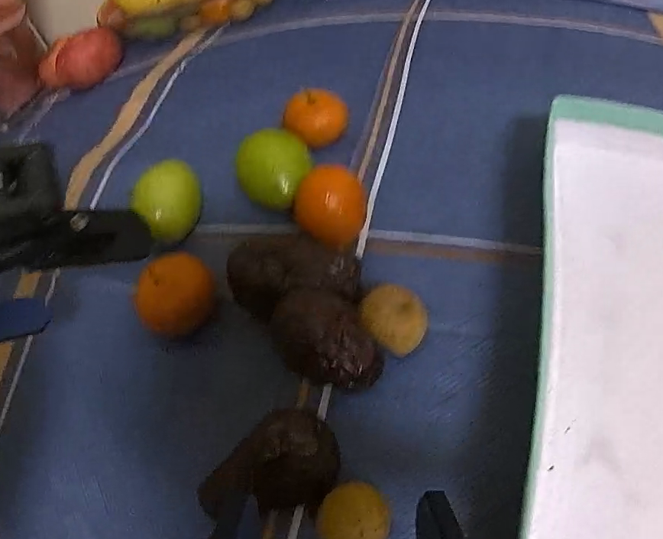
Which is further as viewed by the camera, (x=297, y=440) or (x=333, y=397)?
(x=333, y=397)

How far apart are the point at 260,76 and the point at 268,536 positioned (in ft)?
0.995

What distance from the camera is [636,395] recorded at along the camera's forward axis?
0.466 feet

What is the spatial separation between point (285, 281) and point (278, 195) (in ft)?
0.181

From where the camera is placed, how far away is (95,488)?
17.9 cm

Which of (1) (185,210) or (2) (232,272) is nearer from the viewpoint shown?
(2) (232,272)

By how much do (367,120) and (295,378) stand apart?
0.520 feet

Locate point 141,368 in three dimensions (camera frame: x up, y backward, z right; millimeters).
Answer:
(-44, -209, -92)

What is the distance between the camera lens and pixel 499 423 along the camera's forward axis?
15.3 cm

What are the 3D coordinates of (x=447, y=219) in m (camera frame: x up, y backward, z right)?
(0.025, -0.211, 0.053)

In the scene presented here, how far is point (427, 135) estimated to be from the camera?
0.807ft

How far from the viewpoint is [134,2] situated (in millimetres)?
409

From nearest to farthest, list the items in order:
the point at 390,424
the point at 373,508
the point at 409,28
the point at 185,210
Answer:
the point at 373,508, the point at 390,424, the point at 185,210, the point at 409,28

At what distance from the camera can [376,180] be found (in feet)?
0.776

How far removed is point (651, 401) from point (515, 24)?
0.282m

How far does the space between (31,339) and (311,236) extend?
191 mm

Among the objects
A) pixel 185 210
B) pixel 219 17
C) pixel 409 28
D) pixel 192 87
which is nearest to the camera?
pixel 185 210

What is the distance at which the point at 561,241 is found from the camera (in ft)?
0.613

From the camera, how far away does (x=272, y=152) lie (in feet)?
0.735

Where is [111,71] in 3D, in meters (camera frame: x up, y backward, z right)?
(0.235, -0.453, -0.239)

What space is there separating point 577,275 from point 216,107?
262 millimetres

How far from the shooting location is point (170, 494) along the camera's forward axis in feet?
0.555
